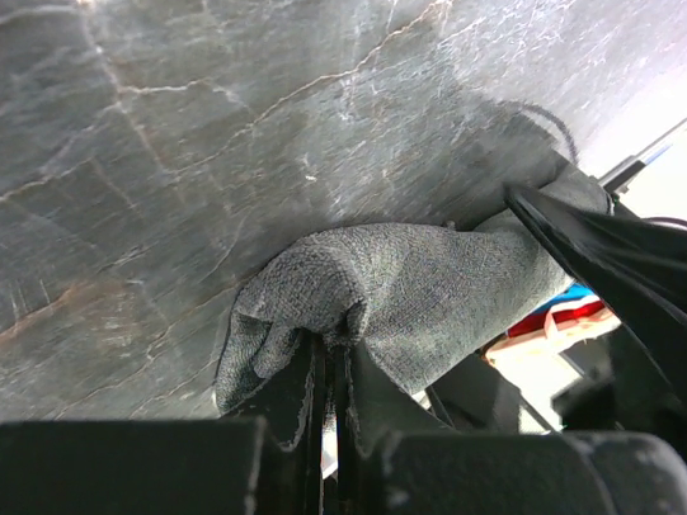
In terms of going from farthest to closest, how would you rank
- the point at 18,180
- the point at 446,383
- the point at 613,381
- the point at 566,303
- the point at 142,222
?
the point at 566,303, the point at 446,383, the point at 613,381, the point at 142,222, the point at 18,180

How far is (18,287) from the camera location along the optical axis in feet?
0.240

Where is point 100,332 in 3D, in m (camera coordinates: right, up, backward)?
(-0.047, -0.015, -0.096)

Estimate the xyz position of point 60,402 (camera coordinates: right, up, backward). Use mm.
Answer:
(-61, -31, -104)

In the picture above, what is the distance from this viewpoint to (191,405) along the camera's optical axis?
0.521ft

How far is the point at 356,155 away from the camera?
0.114 meters

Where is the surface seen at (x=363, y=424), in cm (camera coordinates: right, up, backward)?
(0.3, -2.5, -7.3)

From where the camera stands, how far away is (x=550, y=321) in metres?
0.878

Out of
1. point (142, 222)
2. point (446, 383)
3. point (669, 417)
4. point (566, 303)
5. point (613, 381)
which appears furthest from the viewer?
point (566, 303)

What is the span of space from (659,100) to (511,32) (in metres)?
0.301

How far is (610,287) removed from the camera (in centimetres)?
17.0

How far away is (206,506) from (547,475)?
21 mm

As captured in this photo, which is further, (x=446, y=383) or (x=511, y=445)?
(x=446, y=383)

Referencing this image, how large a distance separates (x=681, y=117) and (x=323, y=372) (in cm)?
59.5

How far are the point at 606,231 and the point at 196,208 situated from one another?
0.168 m

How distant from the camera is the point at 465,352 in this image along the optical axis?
185 mm

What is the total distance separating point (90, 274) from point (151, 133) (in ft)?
0.092

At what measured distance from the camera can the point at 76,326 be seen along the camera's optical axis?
89 millimetres

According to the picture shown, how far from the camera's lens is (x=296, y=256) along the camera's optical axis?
12.4 centimetres

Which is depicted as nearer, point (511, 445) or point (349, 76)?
point (511, 445)

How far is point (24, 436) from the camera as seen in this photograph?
0.032 meters

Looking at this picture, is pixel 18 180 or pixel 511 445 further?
pixel 18 180

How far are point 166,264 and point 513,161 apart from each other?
16.0 centimetres
